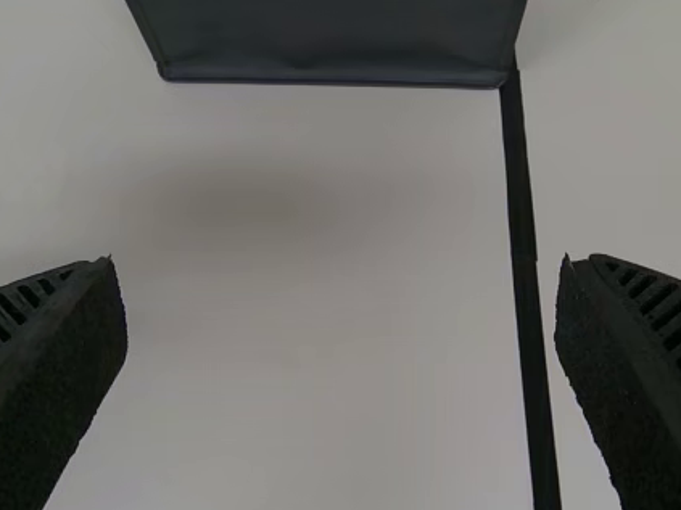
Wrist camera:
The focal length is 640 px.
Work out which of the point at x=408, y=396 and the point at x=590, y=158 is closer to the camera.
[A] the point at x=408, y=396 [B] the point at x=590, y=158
[A]
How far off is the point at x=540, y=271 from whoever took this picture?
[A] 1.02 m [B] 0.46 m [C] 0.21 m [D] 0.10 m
[B]
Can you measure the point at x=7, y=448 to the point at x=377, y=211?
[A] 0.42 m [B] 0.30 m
[A]
